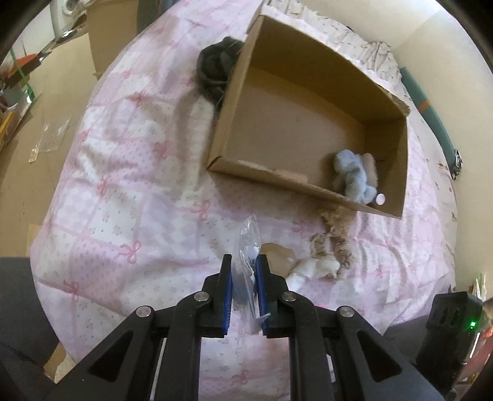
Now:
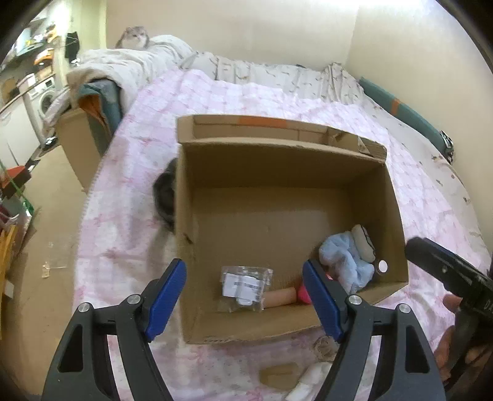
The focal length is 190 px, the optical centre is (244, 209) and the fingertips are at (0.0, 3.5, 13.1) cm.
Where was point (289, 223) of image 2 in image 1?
[315, 122]
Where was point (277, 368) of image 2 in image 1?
[277, 246]
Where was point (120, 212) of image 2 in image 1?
[160, 64]
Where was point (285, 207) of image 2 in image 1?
[315, 110]
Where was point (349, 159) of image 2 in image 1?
[381, 95]
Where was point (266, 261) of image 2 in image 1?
[289, 142]
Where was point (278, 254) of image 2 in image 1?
[301, 142]
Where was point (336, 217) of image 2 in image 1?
[351, 140]
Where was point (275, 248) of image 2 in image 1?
[300, 136]
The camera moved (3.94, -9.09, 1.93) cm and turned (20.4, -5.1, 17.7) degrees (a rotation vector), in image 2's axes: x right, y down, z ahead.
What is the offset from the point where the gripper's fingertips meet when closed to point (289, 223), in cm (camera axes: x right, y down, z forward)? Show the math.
In image 1: (315, 122)
Lens distortion: too large to triangulate
Depth by eye ≈ 27.6 cm
Right of the camera ≈ 6.7 cm
Down from the camera ≈ 2.0 cm
From the fingertips = (right, down, depth) - fingertips = (6.7, 2.0, 27.6) - (0.0, 3.5, 13.1) = (6.7, -1.5, 14.5) cm
Is that point where the fingertips would close? no
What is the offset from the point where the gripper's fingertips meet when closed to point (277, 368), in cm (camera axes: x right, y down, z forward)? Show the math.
In image 1: (277, 246)
Lens distortion: too large to triangulate
Depth by eye ≈ 17.0 cm
Right of the camera ≈ 4.1 cm
Down from the camera ≈ 19.3 cm
From the fingertips = (right, down, depth) - fingertips = (4.1, 19.3, 17.0) - (0.0, 3.5, 13.1) = (4.1, 15.8, 3.9) cm
Is that point where the fingertips would close? no
